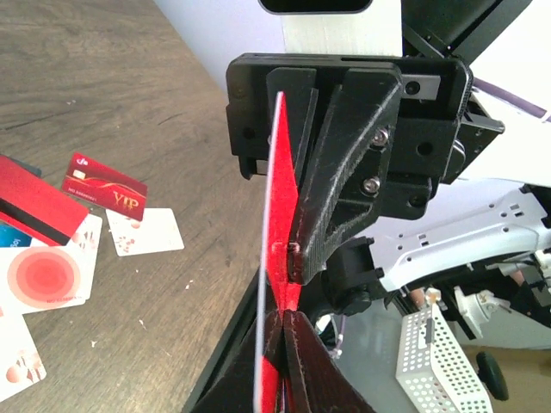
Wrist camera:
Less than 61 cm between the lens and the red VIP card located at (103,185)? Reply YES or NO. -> YES
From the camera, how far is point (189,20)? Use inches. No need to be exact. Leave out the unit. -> 27
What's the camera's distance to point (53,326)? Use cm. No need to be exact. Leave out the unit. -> 26
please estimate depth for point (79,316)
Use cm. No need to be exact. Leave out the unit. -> 28
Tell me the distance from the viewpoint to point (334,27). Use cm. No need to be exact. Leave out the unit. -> 14
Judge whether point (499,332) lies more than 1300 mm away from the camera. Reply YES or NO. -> YES
